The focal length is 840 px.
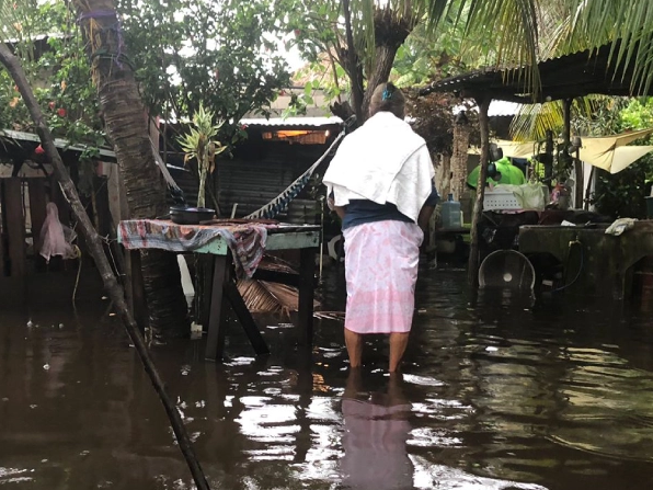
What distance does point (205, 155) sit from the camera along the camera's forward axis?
6251 mm

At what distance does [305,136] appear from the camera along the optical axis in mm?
15914

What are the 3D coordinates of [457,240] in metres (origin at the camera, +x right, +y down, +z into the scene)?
(2.26, -0.07, 14.52)

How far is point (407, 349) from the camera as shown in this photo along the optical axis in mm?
6170

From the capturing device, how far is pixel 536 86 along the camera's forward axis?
25.4 feet

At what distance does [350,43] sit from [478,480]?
4900mm

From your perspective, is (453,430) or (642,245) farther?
(642,245)

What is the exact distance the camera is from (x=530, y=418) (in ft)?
13.8

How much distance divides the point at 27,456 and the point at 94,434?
394 millimetres

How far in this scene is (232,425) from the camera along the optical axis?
4.05 m

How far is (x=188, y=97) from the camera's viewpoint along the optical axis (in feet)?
31.1

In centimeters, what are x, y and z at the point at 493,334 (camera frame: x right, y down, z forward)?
(138, 74, 691)

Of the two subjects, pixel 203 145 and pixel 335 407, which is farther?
pixel 203 145

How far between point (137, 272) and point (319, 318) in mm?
2224

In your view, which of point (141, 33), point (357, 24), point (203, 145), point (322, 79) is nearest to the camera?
point (203, 145)

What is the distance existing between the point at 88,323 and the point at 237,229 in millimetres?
3059

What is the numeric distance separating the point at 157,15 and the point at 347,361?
16.6ft

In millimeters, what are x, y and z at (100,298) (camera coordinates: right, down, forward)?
(-2599, 619, 9611)

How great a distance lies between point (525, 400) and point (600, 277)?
5.45 meters

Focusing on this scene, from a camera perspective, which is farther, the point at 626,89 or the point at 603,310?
the point at 626,89

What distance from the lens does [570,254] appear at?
9799 mm

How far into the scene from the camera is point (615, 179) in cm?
1277

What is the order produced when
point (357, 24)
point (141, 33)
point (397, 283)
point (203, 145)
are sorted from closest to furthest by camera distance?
1. point (397, 283)
2. point (203, 145)
3. point (357, 24)
4. point (141, 33)
